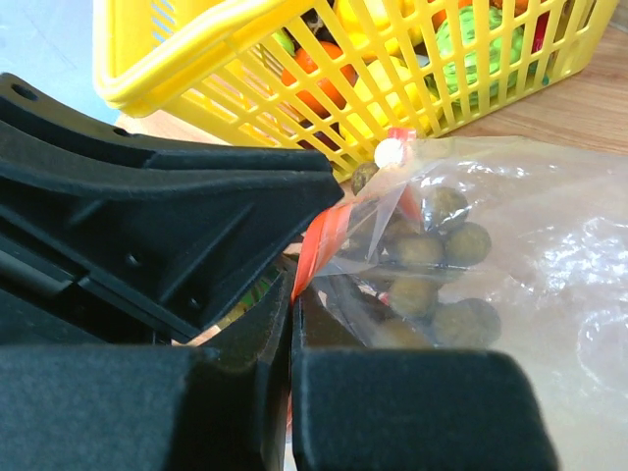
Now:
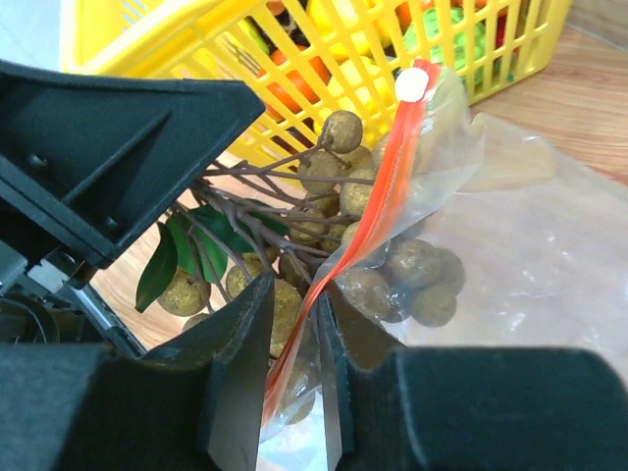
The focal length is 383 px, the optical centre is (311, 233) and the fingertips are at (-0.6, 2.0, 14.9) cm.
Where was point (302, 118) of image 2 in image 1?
[330, 123]
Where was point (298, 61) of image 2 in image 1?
[330, 69]
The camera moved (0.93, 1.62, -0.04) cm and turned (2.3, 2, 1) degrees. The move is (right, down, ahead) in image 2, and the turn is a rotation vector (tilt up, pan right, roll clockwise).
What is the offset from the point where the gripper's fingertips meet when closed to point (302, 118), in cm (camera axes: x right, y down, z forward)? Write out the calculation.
In image 1: (330, 123)
Lens distortion: small
Corrected for the turn = (330, 123) rotated by (-2.3, -2, -1) degrees = (315, 139)
Shift in y = 139 - 118 = 21 px
Pixels from centre = 139 - 233 = -94 px
Depth = (focal length * move down - pixels from centre * move ahead) / shift = (383 * 1.62 - (-94) * (-0.04)) / 21 = (620.46 - 3.76) / 21 = 616.7 / 21 = 29.4 cm
Right of the camera = (x - centre x) * depth / focal length = (302 - 311) * 29.4 / 383 = -0.7 cm
Down from the camera = (y - centre y) * depth / focal length = (118 - 233) * 29.4 / 383 = -8.8 cm
From the fingertips = (right, down, depth) - fingertips = (-0.7, -8.8, 29.4) - (-0.6, 2.0, 14.9) = (-0.1, -10.8, 14.5) cm
Between the fingers? no
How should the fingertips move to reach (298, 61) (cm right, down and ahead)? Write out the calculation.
In image 1: (330, 69)
Lens distortion: small
Corrected for the turn = (330, 69) rotated by (-2.3, -2, -1) degrees = (314, 87)
Shift in y = 87 - 61 = 26 px
Pixels from centre = 87 - 233 = -146 px
Depth = (focal length * move down - pixels from centre * move ahead) / shift = (383 * 1.62 - (-146) * (-0.04)) / 26 = (620.46 - 5.84) / 26 = 614.62 / 26 = 23.6 cm
Right of the camera = (x - centre x) * depth / focal length = (298 - 311) * 23.6 / 383 = -0.8 cm
Down from the camera = (y - centre y) * depth / focal length = (61 - 233) * 23.6 / 383 = -10.6 cm
From the fingertips = (right, down, depth) - fingertips = (-0.8, -10.6, 23.6) - (-0.6, 2.0, 14.9) = (-0.2, -12.6, 8.7) cm
Between the fingers? no
